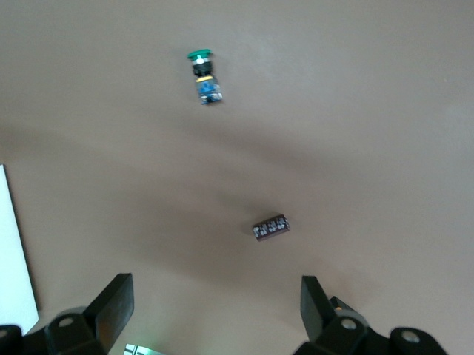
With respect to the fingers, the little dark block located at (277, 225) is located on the right.
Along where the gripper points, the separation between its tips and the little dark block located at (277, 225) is 34.2 cm.
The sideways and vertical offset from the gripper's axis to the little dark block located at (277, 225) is 8.3 cm right and 6.3 cm down.
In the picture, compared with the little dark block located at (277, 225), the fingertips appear lower.
